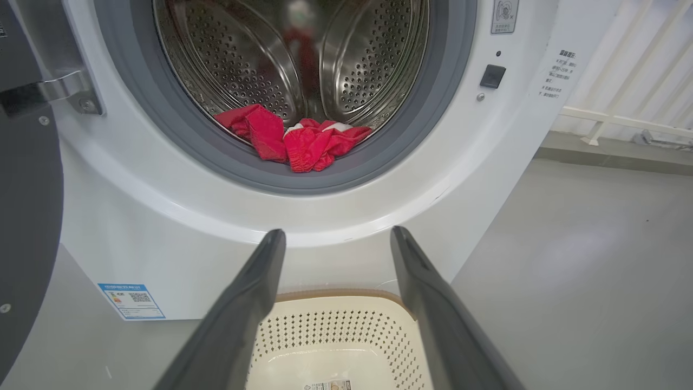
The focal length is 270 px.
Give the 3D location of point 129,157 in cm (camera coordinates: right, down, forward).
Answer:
(-23.0, -5.3, 26.9)

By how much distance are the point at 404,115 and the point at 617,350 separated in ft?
2.683

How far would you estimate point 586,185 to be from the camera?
116.0 centimetres

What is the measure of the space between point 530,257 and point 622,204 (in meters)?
0.707

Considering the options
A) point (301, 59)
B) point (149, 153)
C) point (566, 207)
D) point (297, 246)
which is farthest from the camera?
point (566, 207)

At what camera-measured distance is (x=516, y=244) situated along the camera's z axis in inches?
33.09

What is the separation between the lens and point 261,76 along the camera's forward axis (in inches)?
21.31

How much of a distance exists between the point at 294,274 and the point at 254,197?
15.3 cm

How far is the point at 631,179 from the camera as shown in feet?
4.208

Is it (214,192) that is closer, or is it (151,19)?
(151,19)

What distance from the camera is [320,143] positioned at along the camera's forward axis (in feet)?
1.116

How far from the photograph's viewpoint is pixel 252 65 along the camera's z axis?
0.525 metres

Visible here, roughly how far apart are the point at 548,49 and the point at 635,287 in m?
0.975

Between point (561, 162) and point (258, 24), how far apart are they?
1.470 meters

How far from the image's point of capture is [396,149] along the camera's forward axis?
316mm

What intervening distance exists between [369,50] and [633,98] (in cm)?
153.6

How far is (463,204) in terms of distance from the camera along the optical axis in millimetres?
353

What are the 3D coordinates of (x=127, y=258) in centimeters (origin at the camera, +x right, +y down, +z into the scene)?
(-28.7, 6.6, 33.4)

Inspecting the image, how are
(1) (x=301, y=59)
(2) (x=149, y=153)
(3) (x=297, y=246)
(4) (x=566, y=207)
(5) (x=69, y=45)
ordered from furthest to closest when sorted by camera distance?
(4) (x=566, y=207)
(1) (x=301, y=59)
(3) (x=297, y=246)
(2) (x=149, y=153)
(5) (x=69, y=45)

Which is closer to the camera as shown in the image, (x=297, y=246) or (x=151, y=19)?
(x=151, y=19)

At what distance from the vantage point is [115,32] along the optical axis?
0.666ft

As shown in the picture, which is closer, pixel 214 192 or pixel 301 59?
pixel 214 192

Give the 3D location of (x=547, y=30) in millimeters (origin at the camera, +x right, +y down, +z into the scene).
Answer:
(182, -162, 229)
